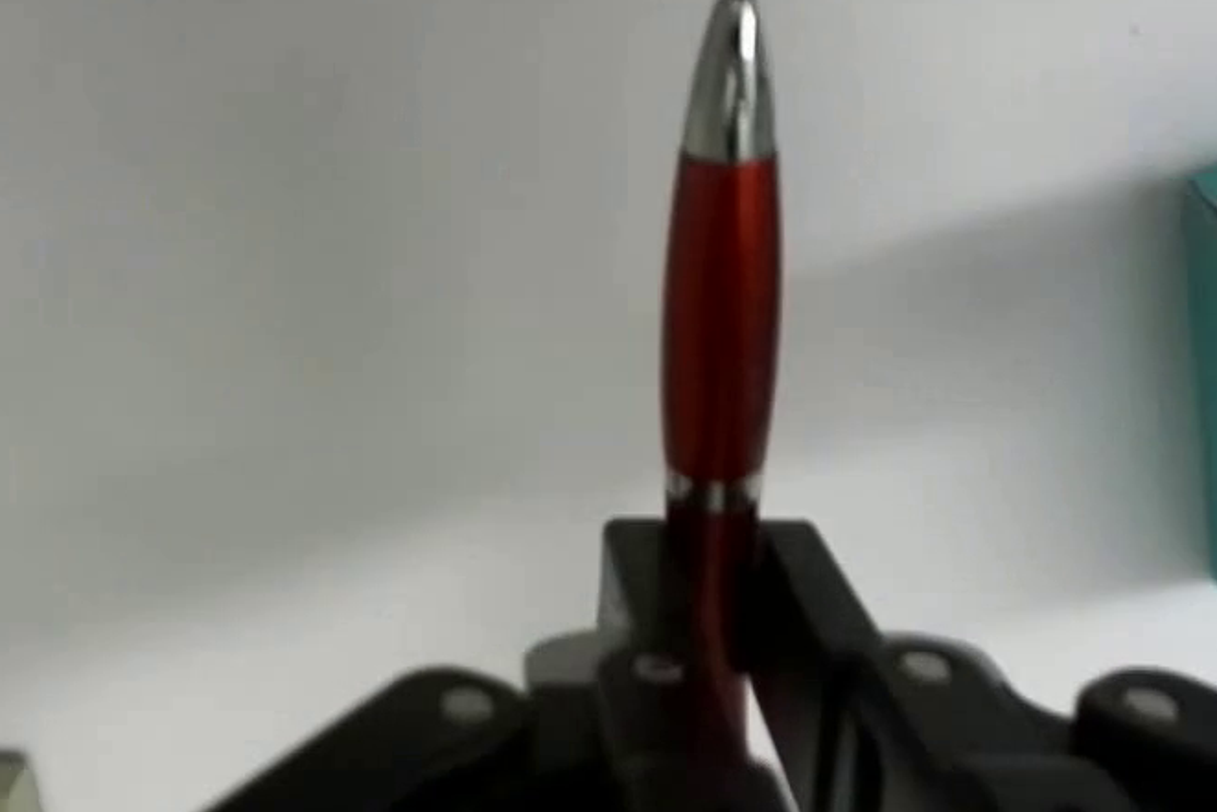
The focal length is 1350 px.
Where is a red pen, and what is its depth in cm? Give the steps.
Position in the image: (724, 190)
Edge pixels: (663, 359), (776, 362)
Apparent size = sqrt((776 - 663)**2 + (362 - 359)**2) = 113 px
True size ~ 1.2 cm
Depth = focal length * true size / apparent size = 1350 * 1.2 / 113 = 14.3 cm
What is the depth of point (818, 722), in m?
0.14
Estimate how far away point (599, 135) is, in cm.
19.7
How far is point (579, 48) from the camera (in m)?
0.19
